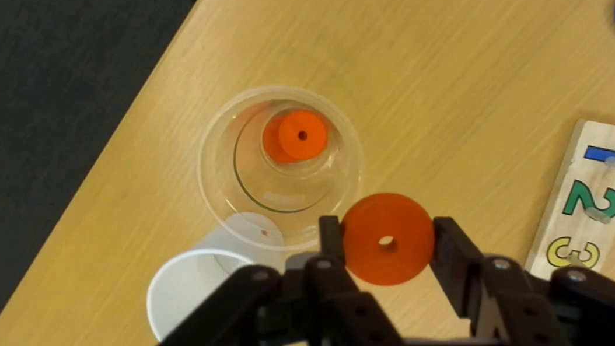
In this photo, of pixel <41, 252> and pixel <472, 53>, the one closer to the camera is pixel <472, 53>.
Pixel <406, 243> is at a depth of 167 millimeters.
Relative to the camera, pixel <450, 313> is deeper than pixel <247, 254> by 116 millimeters.
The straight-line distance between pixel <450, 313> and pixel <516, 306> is 301 millimeters.
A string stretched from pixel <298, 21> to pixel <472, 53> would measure 131 millimeters.
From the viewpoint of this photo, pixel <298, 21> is 322 millimeters away.
